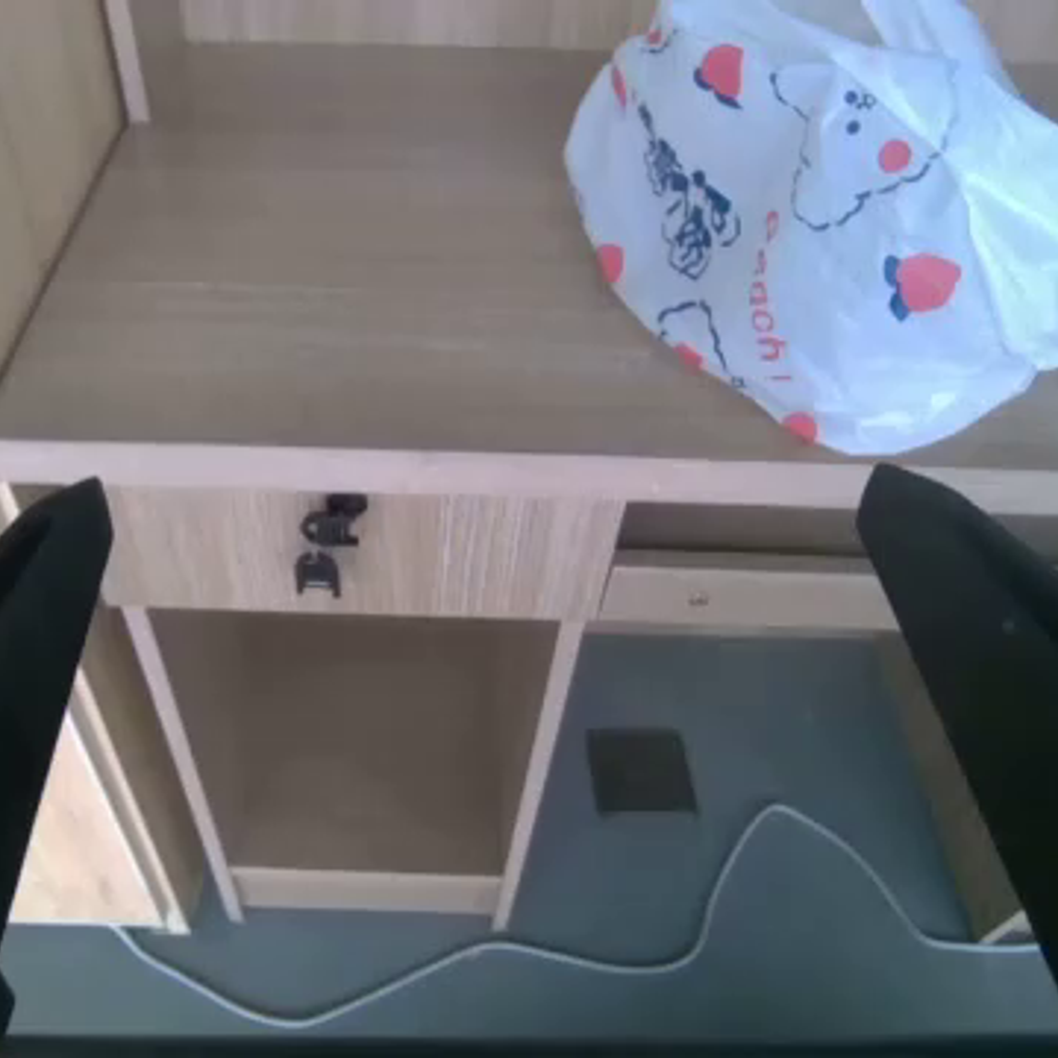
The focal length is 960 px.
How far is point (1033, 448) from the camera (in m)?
0.48
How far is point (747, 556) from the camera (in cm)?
53.7
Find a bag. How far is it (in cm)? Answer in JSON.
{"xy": [877, 245], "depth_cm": 37.5}
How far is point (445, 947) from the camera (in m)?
1.00
